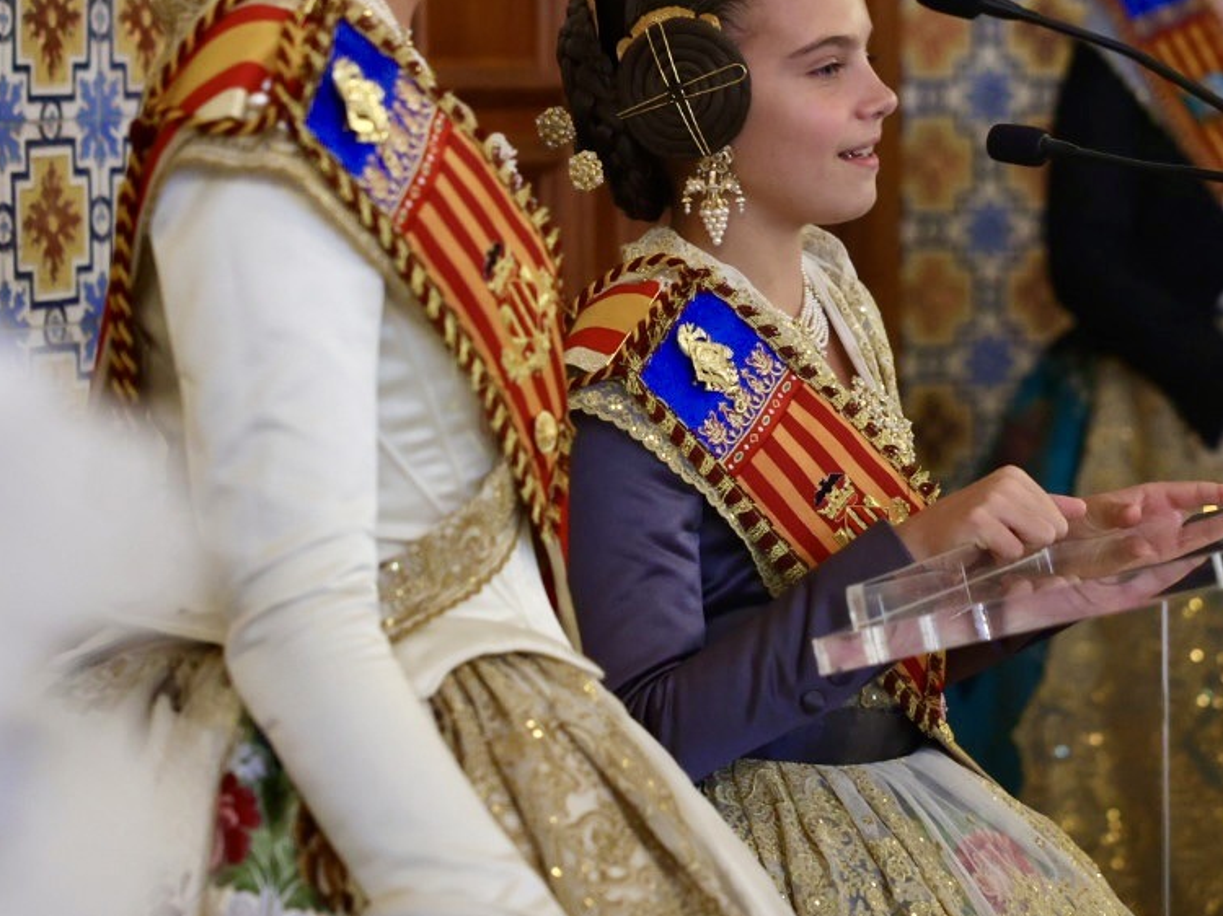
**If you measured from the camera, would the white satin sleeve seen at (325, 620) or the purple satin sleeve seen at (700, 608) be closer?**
white satin sleeve

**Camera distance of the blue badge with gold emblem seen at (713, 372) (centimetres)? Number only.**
270.4

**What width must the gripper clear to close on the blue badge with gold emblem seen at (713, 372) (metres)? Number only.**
0.083

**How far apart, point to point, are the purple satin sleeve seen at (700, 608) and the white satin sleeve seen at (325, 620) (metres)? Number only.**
0.550

